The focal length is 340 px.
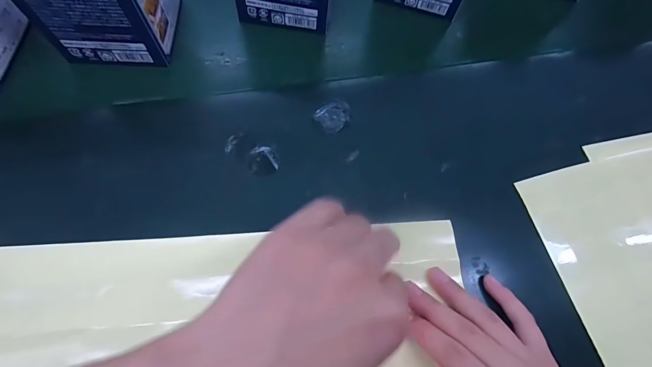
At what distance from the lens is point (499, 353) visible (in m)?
0.193

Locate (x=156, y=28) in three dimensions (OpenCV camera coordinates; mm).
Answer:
(-131, -120, 262)

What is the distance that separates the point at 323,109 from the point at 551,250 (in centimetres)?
20.3

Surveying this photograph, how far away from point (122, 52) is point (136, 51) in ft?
0.039

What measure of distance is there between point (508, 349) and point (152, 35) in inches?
12.78

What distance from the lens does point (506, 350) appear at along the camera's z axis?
195 mm

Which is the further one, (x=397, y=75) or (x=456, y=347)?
(x=397, y=75)

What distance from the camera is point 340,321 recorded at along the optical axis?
0.391 feet

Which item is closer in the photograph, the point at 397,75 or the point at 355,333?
the point at 355,333

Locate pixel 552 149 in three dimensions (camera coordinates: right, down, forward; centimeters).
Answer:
(19.1, -2.9, 28.4)

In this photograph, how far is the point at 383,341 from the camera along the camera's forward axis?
0.408 ft

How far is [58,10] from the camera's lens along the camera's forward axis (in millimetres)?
233

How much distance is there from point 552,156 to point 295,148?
8.44 inches

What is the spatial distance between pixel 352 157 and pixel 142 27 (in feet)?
0.600

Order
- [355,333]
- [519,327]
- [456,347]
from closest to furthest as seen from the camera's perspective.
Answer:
[355,333], [456,347], [519,327]

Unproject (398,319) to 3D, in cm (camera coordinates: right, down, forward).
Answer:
(2.7, 5.1, 12.6)

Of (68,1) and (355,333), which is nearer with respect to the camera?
(355,333)

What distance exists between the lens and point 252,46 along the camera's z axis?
0.338m

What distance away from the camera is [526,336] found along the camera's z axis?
0.688 feet

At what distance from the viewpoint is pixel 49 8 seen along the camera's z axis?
23.1cm

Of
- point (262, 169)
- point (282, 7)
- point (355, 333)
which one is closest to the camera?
point (355, 333)

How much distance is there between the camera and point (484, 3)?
1.216 ft
